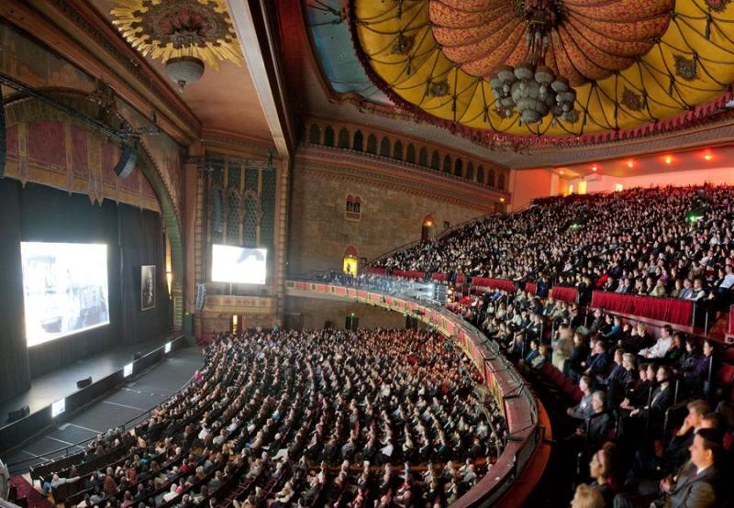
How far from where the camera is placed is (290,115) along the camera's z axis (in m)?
18.7

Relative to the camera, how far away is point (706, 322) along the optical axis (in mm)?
6621

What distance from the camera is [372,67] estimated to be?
15.1m

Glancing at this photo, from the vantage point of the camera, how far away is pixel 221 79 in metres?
14.2

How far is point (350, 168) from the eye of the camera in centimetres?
2295

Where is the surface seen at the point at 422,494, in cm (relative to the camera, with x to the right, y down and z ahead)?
(80, 348, 651)

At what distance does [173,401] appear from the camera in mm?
11625

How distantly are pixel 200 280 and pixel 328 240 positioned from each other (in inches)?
253

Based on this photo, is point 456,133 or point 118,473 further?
point 456,133

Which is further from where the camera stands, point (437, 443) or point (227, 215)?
point (227, 215)

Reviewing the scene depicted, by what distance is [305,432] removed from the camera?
30.4ft

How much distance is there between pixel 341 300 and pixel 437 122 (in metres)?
9.78

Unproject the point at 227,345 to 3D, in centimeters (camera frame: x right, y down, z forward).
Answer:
(-506, 332, 1639)

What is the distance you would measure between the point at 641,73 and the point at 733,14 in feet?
12.0

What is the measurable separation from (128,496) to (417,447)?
4.86 meters

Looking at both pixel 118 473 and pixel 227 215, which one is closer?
pixel 118 473

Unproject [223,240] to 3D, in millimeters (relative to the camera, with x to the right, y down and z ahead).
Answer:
(-6720, -623, 21062)

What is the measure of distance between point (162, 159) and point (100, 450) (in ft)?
40.0

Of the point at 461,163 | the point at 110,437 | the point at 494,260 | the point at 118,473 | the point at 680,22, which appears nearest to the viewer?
the point at 118,473

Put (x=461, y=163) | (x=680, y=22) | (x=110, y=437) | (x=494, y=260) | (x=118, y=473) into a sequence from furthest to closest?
(x=461, y=163) > (x=494, y=260) > (x=680, y=22) > (x=110, y=437) > (x=118, y=473)

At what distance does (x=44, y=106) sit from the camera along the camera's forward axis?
1081 centimetres

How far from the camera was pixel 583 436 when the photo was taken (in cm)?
428

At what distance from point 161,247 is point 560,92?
17.2m
